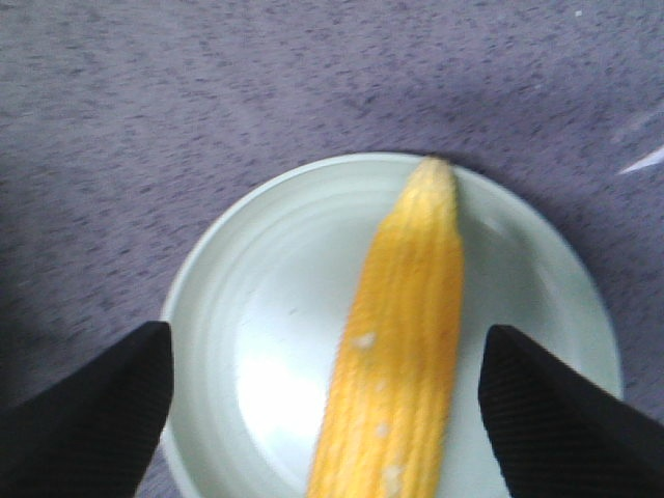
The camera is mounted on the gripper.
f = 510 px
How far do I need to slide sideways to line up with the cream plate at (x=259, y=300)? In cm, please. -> Left by 3.3 cm.
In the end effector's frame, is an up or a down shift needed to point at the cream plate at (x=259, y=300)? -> Down.
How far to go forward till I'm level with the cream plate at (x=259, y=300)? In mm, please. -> 117 mm.
